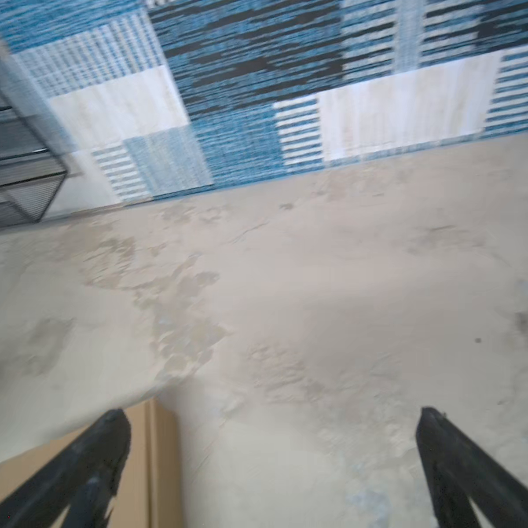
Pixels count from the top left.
tell me up or down in the wrist image to point at the box at x=147, y=503

down

In which direction and by how much should the end effector translate sideways to align with the box at x=147, y=503 (millimetres)? No need to be exact.

left 94 mm

How far ahead of the fingertips is the box at x=147, y=503, measured along the gripper's pointing direction (millimetres)? No need to be exact.

62 mm

